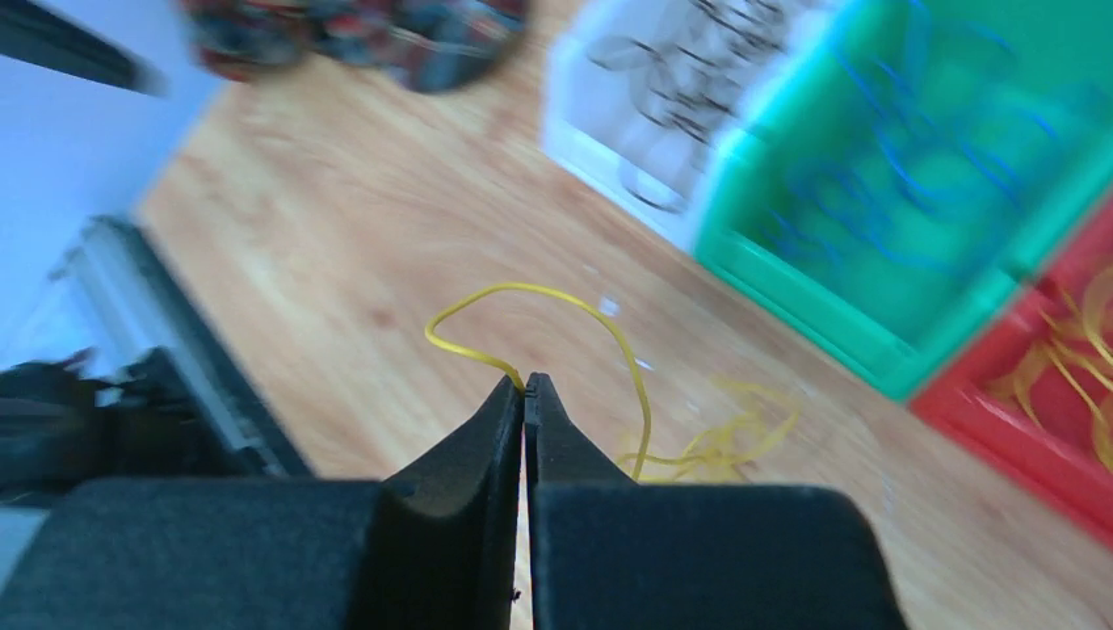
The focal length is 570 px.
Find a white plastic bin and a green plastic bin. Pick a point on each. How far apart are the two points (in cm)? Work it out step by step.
White plastic bin: at (582, 124), depth ≈ 34.6 cm
Green plastic bin: at (886, 334), depth ≈ 24.5 cm
Difference in the image plane ≈ 17.9 cm
Depth difference = 34.6 - 24.5 = 10.1 cm
Total distance = √(difference in the image plane² + depth difference²) = √(17.9² + 10.1²) = 20.6 cm
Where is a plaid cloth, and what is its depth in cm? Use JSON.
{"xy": [435, 40], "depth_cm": 43.2}
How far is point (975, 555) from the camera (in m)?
0.252
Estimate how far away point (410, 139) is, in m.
0.445
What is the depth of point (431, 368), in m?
0.389
